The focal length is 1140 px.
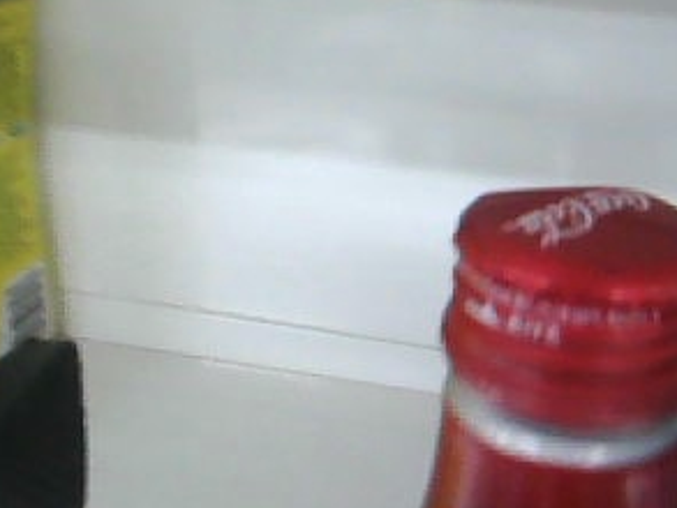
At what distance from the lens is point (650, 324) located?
0.10 meters

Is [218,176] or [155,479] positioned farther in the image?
[218,176]

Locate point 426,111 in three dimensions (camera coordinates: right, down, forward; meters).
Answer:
(0.032, -0.051, 0.412)

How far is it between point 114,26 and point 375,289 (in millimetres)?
139

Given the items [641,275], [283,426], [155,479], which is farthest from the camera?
[283,426]

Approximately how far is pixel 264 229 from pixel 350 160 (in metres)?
0.05

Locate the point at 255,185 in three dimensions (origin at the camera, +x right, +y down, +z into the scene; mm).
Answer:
(-31, -26, 441)

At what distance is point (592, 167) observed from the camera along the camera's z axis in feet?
1.32

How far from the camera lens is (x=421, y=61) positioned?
0.41 meters

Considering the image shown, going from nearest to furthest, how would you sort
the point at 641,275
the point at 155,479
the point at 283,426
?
the point at 641,275 < the point at 155,479 < the point at 283,426

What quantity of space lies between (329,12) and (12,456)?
0.32m

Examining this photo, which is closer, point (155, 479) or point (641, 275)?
point (641, 275)

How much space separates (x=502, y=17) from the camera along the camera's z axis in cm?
39.1

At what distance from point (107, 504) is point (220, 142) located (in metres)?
0.13

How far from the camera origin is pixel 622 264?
0.346ft

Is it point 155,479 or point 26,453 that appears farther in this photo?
point 155,479

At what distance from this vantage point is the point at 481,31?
39.5 centimetres

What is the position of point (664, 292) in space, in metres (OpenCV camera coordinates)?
(0.030, 0.004, 0.104)

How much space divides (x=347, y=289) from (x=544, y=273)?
345 millimetres

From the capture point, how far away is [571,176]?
16.04 inches

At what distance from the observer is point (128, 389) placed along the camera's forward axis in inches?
18.08

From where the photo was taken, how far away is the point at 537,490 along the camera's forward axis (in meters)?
0.11
